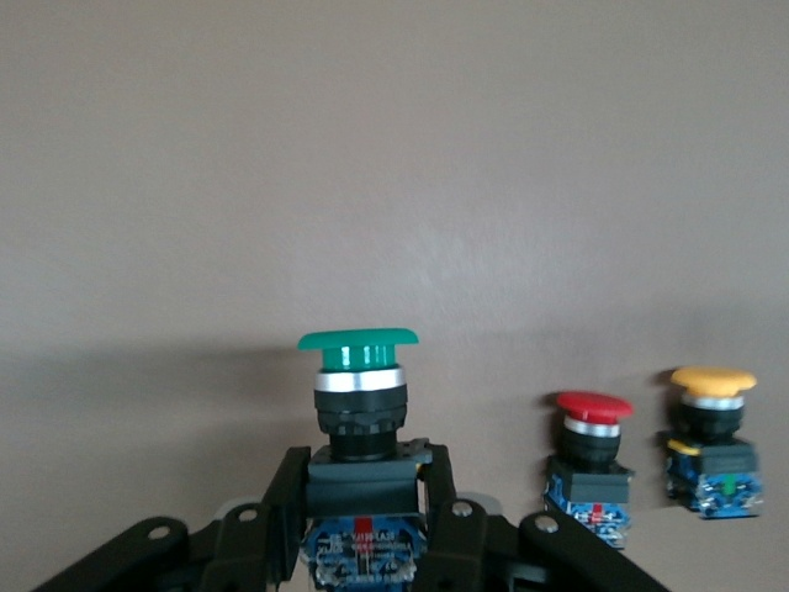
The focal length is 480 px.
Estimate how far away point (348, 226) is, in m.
0.263
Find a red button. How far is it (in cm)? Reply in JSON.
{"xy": [593, 407], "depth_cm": 24.8}
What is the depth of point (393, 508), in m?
0.137
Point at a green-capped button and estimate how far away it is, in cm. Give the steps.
Location: (358, 350)
Edges: (357, 329), (360, 370)
Size in the image = √((360 - 357)² + (370 - 329)²) = 41 px
True size ≈ 1.2 cm
Depth = focal length · true size / size in the image = 480 · 1.2 / 41 = 14.0 cm
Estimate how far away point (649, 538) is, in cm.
27.5
